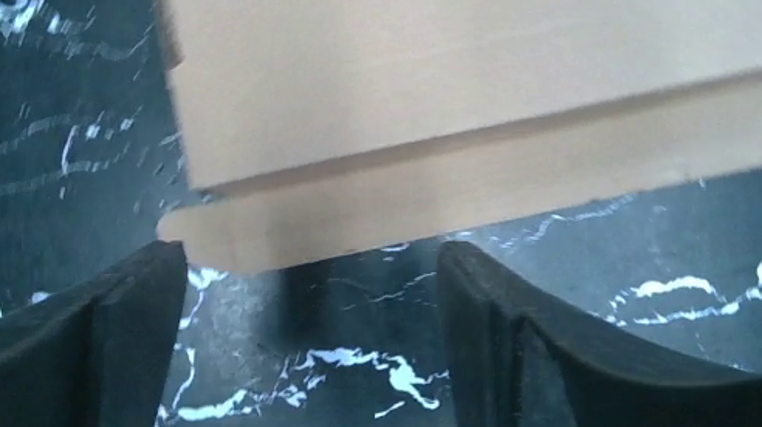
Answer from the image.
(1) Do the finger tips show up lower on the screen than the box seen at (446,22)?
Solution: Yes.
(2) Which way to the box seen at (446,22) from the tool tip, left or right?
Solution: Right.
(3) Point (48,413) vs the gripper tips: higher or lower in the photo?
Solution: Lower.
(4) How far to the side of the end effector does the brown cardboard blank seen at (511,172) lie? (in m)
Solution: Right by 0.071 metres.
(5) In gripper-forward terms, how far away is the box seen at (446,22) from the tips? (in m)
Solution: Around 0.076 metres.
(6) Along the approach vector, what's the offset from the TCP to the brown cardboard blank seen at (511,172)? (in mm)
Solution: Around 59 millimetres.
